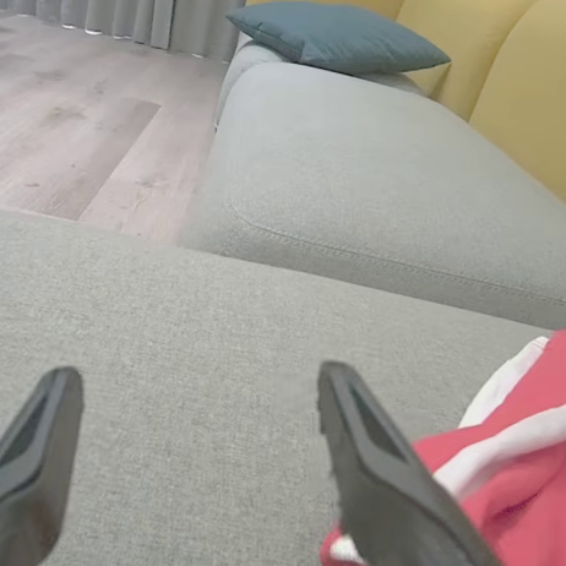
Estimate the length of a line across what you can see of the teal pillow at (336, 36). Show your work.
Real size ≈ 64.6 cm
Opposite edges: (231, 13), (449, 61)
Apparent size = √((449 - 231)² + (61 - 13)²) = 223 px
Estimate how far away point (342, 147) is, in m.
0.825
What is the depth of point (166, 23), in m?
3.414
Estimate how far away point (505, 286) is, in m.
0.628
